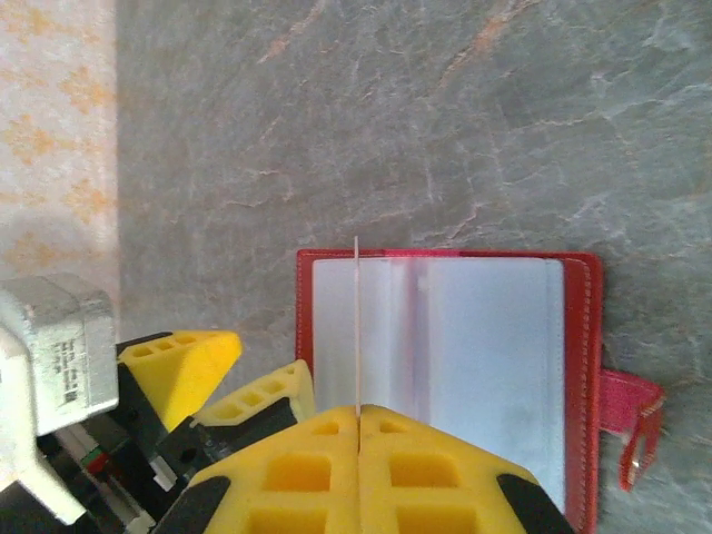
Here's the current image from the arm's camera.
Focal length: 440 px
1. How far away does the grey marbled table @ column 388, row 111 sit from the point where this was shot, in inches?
9in.
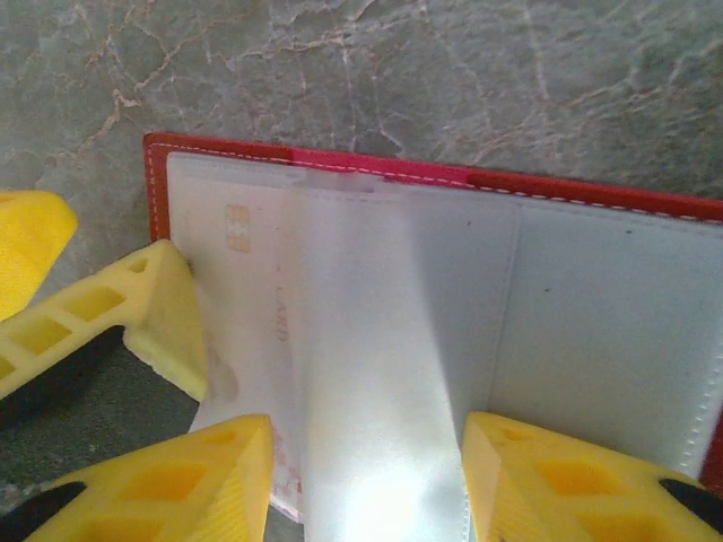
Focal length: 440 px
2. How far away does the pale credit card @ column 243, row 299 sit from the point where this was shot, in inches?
5in.
